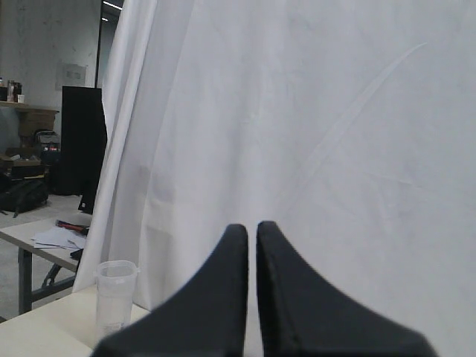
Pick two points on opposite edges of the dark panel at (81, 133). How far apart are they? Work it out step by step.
Physical span ≈ 37.3 cm
Edges: (73, 194), (88, 88)
Apparent span = √((88 - 73)² + (194 - 88)²) = 107 px
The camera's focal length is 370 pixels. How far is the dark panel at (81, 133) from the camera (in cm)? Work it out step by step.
Distance = focal length · physical span / apparent span = 370 · 37.3 / 107 = 129.0 cm
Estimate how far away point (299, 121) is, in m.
0.75
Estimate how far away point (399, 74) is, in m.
0.66
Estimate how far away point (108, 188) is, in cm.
93.5
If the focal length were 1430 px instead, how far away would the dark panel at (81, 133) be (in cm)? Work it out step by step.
Distance = focal length · physical span / apparent span = 1430 · 37.3 / 107 = 498.5 cm
